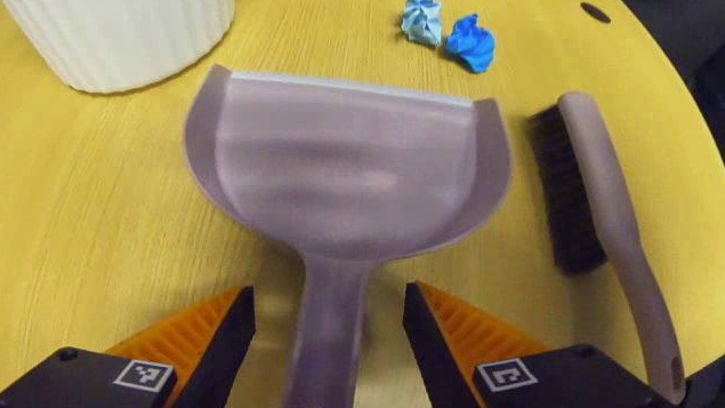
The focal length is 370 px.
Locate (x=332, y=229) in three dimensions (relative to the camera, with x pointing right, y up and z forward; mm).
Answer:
(-17, -17, 213)

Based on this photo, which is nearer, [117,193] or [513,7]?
[117,193]

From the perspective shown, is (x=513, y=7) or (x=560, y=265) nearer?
(x=560, y=265)

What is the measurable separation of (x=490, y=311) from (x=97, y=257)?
0.25 metres

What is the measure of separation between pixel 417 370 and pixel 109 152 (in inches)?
10.24

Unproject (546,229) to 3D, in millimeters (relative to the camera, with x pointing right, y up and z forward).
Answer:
(135, -24, 243)

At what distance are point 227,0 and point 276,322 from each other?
274 millimetres

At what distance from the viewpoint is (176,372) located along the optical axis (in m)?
0.09

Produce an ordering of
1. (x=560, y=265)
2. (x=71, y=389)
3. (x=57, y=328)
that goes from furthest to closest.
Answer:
1. (x=560, y=265)
2. (x=57, y=328)
3. (x=71, y=389)

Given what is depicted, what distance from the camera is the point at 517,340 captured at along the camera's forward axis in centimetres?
11.1

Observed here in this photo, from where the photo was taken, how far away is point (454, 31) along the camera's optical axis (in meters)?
0.28

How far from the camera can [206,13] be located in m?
0.22

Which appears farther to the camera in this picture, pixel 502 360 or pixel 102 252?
pixel 102 252

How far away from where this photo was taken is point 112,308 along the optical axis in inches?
6.85

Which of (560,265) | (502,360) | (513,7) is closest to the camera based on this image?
(502,360)

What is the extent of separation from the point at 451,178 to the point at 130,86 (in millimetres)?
247

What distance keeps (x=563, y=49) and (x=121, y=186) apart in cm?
45.7

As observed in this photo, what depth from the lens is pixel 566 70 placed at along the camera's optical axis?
0.32m

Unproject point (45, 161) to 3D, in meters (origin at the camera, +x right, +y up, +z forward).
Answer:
(-0.239, 0.028, 0.198)

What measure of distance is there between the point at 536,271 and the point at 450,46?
0.21 metres

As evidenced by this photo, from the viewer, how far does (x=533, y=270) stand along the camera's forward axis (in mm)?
229

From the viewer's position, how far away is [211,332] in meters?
0.11

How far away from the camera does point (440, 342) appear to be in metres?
0.12
